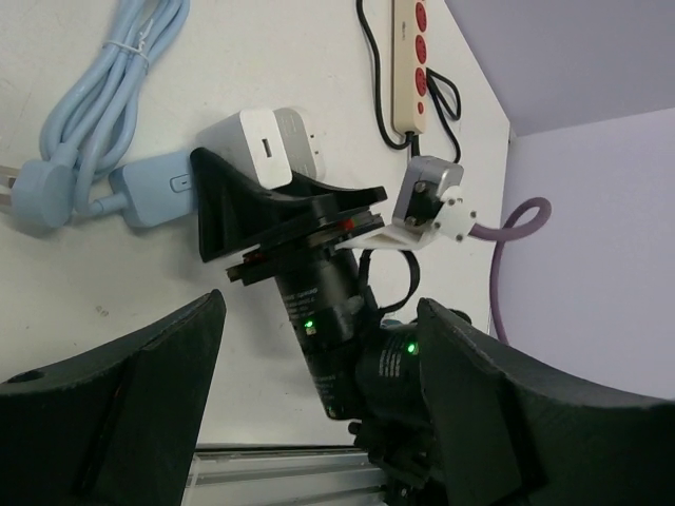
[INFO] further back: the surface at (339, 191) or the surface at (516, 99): the surface at (516, 99)
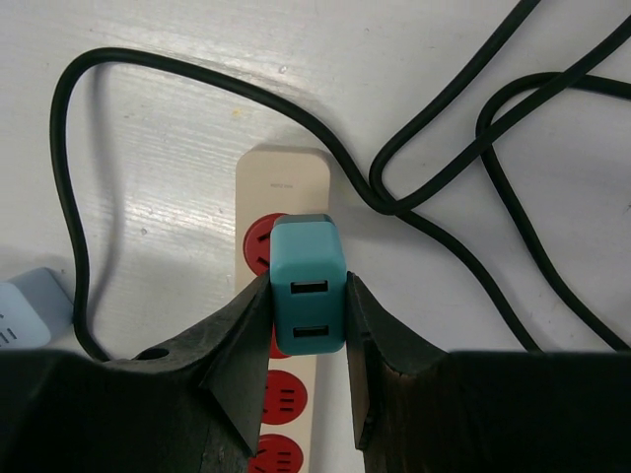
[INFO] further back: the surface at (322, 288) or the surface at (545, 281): the surface at (545, 281)
